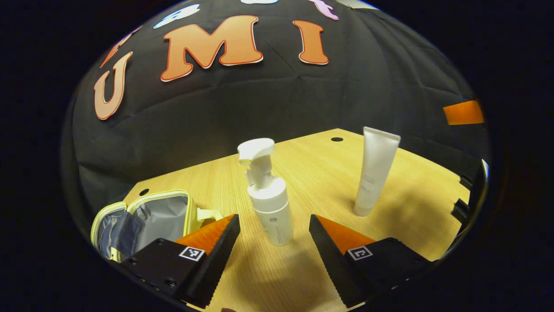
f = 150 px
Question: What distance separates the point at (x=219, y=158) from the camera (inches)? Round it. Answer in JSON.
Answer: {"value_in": 23}

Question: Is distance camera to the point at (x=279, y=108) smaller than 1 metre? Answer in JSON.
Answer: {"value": true}

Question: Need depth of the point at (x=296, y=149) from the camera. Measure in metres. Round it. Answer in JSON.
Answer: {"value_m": 0.55}

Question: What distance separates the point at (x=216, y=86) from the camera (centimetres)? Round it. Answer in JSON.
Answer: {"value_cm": 43}

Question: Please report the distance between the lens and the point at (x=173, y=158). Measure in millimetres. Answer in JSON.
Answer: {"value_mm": 494}

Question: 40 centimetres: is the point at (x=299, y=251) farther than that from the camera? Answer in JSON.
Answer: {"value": false}

